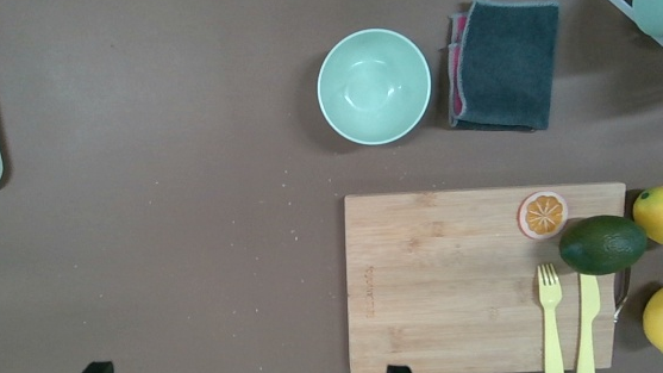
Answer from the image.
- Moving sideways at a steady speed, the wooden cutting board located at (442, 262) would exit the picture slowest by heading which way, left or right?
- Left.
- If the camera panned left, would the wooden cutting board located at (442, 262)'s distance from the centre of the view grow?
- Yes.
